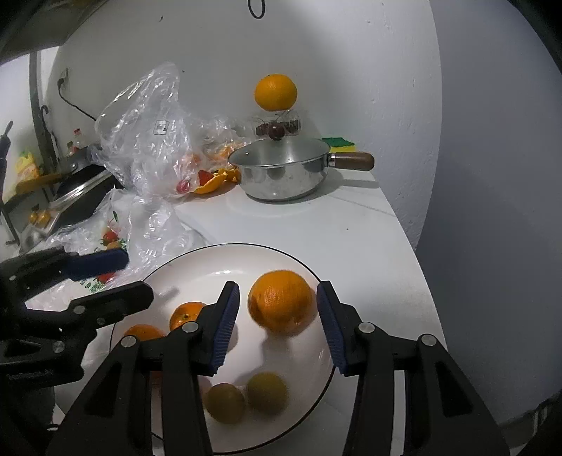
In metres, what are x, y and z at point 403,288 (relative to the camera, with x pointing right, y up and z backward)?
(0.114, -0.054, -0.168)

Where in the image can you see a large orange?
(280,302)

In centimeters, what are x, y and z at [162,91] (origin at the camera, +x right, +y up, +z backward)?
(-21.8, 26.3, -30.7)

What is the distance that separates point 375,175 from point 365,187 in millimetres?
298

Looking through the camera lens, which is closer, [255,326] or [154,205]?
[255,326]

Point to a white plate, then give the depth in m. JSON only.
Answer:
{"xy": [197, 267], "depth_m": 0.196}

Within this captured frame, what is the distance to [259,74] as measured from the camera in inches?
18.42

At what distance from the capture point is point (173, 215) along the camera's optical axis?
224 millimetres

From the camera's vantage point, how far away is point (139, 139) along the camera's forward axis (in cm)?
33.0

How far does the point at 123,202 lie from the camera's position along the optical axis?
0.937 ft

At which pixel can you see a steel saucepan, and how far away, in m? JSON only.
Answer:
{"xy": [285, 172], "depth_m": 0.283}

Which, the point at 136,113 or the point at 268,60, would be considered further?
the point at 268,60

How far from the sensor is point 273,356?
13.2 centimetres

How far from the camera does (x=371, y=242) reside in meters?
0.225

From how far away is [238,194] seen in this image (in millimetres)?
366

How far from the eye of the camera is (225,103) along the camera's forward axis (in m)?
0.527

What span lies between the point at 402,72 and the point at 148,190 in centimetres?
67.0

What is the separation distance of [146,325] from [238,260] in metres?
0.102

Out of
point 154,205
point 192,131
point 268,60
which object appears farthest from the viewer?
point 268,60

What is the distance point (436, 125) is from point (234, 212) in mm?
610
